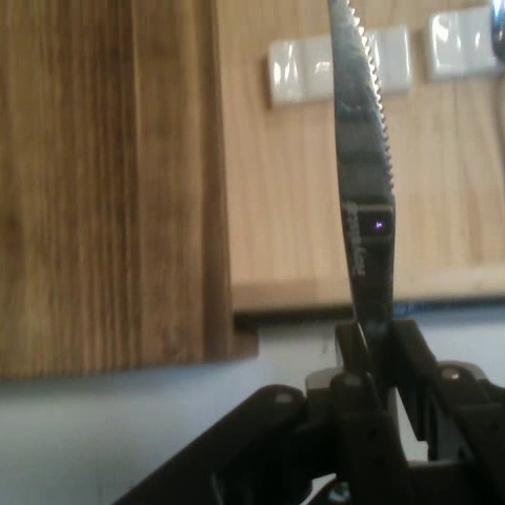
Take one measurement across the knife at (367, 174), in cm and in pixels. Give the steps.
Real span ≈ 1.4 cm
Edges: (338, 177), (390, 173)
Span in pixels = √((390 − 338)² + (177 − 173)²) = 52 px
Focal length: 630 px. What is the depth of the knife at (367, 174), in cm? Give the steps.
Depth = focal length × real span / span in pixels = 630 × 1.4 / 52 = 17.0 cm
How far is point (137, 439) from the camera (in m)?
0.478
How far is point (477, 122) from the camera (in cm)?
46.7
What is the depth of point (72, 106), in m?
0.377
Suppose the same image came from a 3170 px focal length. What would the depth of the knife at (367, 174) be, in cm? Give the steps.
Depth = focal length × real span / span in pixels = 3170 × 1.4 / 52 = 85.3 cm
